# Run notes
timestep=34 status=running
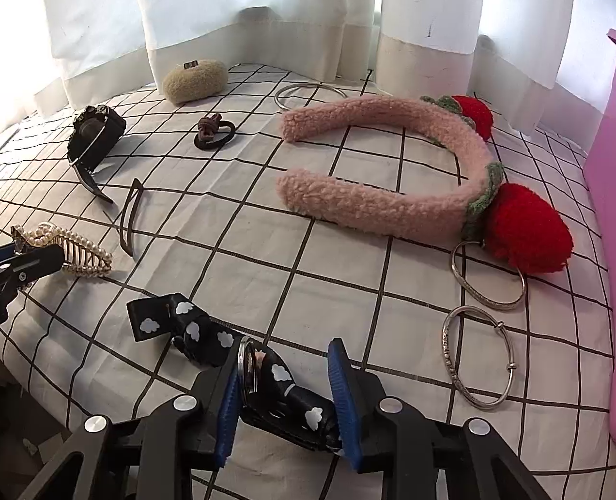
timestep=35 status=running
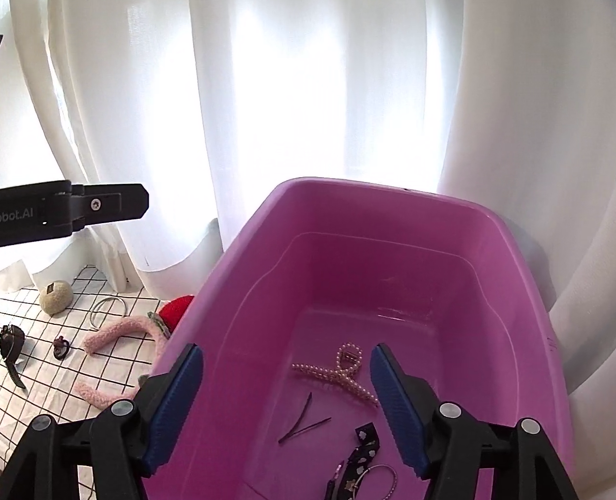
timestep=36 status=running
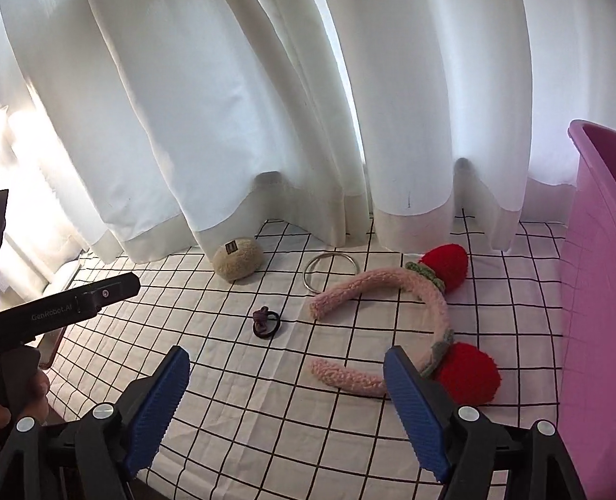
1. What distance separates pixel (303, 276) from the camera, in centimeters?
38.7
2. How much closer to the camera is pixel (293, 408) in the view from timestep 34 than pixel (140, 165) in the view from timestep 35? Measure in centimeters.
20.5
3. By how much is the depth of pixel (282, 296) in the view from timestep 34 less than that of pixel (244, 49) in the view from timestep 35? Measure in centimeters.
12.2
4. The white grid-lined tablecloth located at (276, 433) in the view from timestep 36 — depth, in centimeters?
24.9
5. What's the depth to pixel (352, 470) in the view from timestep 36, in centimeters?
20.7
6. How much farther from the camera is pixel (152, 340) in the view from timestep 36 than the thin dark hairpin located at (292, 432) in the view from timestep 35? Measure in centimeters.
10.5
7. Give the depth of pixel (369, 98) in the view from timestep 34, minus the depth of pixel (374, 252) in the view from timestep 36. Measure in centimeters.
-16.7
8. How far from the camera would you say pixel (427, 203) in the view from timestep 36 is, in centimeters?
31.3
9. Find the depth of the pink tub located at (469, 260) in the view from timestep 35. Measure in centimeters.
30.7
